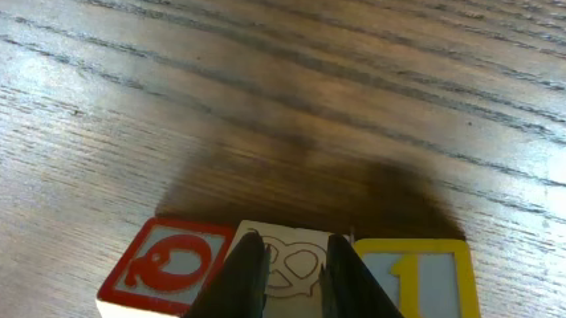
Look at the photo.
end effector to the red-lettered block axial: 14 millimetres
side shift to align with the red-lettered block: 32 millimetres left
